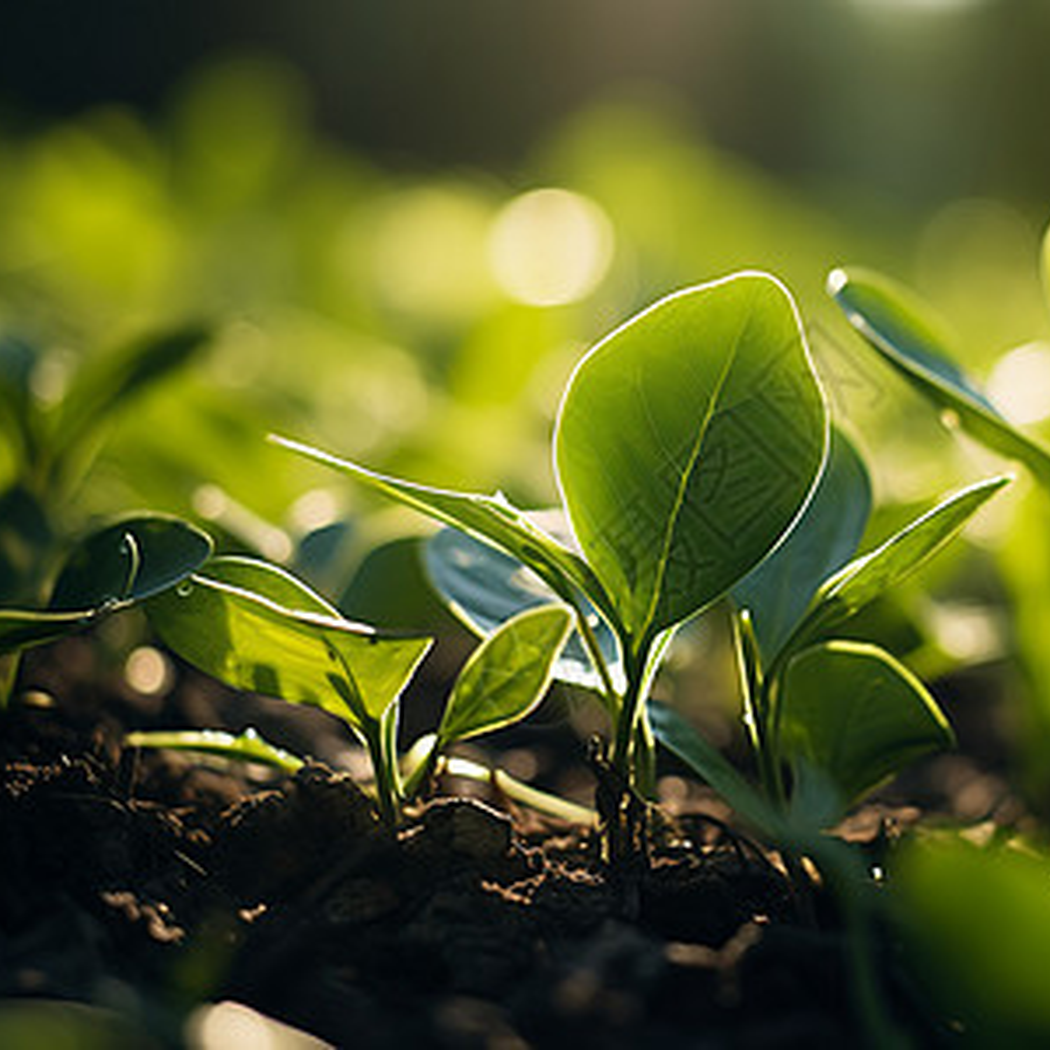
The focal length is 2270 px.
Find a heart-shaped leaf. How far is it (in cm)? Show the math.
Location: (691, 446)
Edges: (624, 635), (750, 274)
Size in the image = sqrt((750 - 624)**2 + (635 - 274)**2) = 382 px
Real size ~ 4.7 cm
Distance = focal length * real size / size in the image = 2270 * 4.7 / 382 = 27.9 cm
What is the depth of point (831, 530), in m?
0.32
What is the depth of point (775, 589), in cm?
31.4
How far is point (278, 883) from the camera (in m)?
0.30
